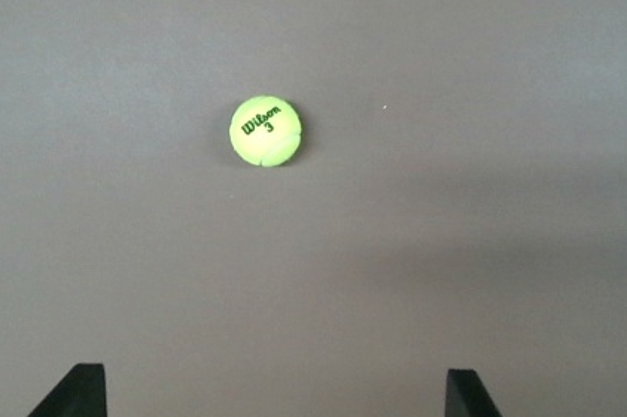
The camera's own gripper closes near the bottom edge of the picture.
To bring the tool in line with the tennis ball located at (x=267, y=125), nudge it left.
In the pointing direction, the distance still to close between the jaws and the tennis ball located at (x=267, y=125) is 380mm.
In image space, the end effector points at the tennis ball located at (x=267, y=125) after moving up.
